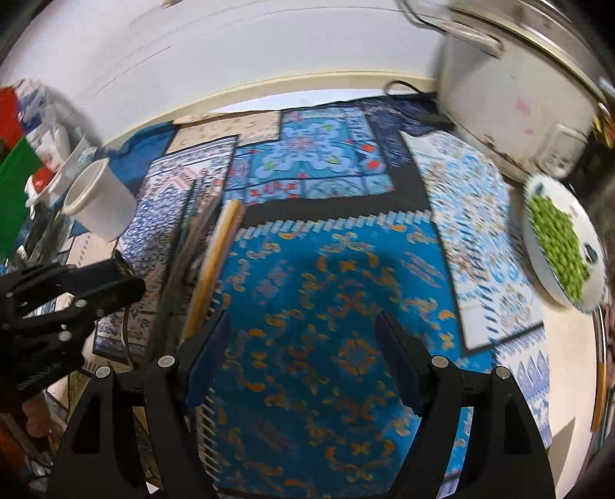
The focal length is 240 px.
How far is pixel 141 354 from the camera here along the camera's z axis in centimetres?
18.9

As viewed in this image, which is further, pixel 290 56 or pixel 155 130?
pixel 155 130

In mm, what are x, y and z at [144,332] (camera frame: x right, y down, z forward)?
(-163, 83, 200)

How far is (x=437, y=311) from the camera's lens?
0.173 meters

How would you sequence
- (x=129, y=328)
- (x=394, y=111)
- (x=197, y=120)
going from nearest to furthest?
1. (x=129, y=328)
2. (x=394, y=111)
3. (x=197, y=120)

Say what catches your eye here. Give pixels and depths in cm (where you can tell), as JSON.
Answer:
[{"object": "white cup", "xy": [100, 200], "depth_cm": 21.6}, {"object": "white rice cooker", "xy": [519, 96]}]

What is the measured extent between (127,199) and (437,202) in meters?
0.397

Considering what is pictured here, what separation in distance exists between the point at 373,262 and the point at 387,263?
0.040 ft

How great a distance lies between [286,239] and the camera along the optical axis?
0.224 metres

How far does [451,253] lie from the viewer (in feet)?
0.634

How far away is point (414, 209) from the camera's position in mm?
219

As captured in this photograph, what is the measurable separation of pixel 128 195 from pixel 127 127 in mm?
266

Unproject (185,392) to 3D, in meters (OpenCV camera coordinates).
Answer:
(-0.038, 0.046, 0.063)

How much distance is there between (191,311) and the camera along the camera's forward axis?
7.92 inches

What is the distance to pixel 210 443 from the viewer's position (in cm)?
14.4

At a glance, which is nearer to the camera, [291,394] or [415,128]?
[291,394]

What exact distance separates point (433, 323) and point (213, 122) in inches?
17.52

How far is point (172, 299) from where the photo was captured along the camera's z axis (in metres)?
0.202
